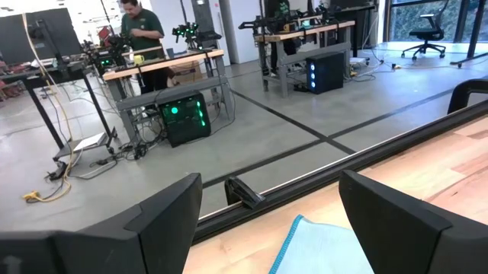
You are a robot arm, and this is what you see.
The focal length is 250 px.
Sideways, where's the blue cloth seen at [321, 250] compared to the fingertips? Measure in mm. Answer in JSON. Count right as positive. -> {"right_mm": 73}
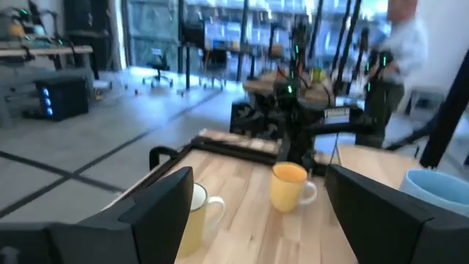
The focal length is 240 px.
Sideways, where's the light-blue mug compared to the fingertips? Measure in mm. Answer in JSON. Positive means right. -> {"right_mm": 287}
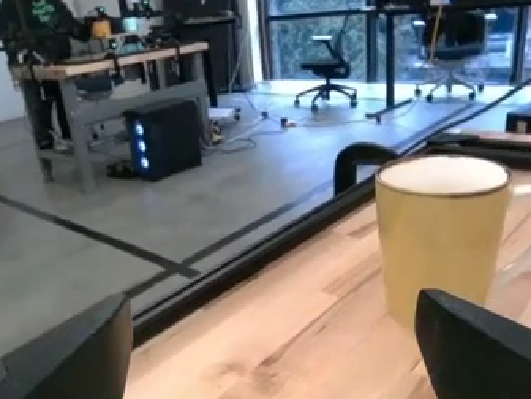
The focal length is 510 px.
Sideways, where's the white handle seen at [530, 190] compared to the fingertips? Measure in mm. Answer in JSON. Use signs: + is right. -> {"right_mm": 213}
